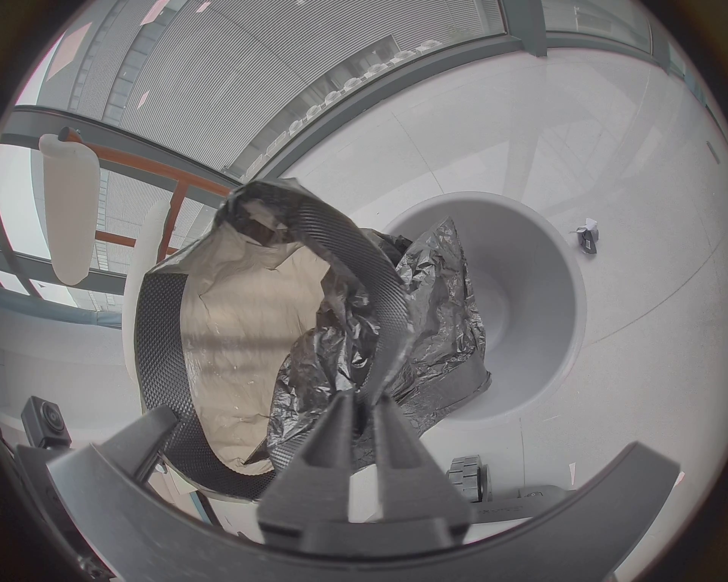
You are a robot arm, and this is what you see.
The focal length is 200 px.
is the spot at pixel 493,263 nearer to camera compared to the spot at pixel 220,179
(a) No
(b) Yes
b

Which is at a greater distance from the camera, the spot at pixel 411,197 or the spot at pixel 322,190?
(a) the spot at pixel 322,190
(b) the spot at pixel 411,197
a

What is the true 3D distance from the spot at pixel 411,197 to the spot at pixel 481,442?
(a) 26.4 cm
(b) 54.5 cm
b

